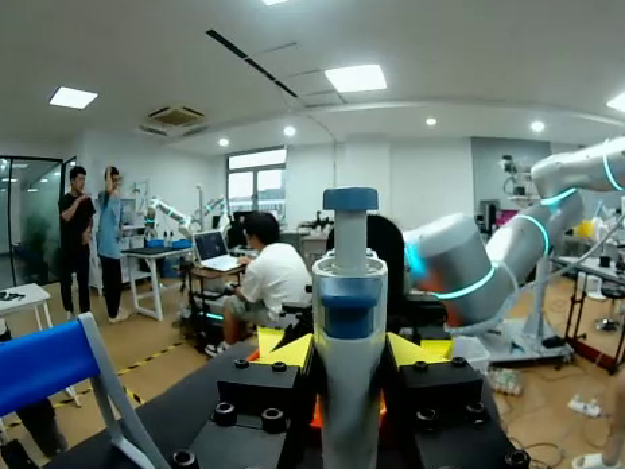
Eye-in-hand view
depth of the point at [204, 159]: 19.7 feet
nearer the camera, the point at [302, 228] or the point at [500, 96]: the point at [500, 96]
the point at [412, 220] camera distance: 16.4 feet
the point at [562, 329] depth from viewpoint: 6.1 feet
